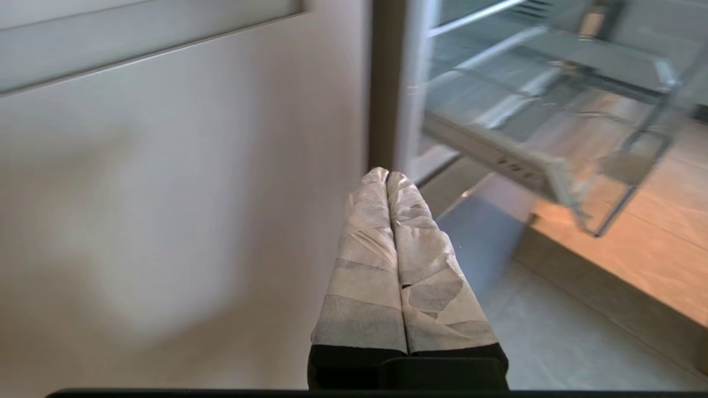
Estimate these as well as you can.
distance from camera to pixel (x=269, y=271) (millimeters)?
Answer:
443mm
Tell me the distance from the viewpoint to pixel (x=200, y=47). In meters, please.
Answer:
0.252m
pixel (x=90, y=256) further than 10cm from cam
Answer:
Yes
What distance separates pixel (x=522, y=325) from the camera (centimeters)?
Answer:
121.5cm
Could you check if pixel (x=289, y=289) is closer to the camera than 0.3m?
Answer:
No
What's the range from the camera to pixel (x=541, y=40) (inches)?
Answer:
28.9in
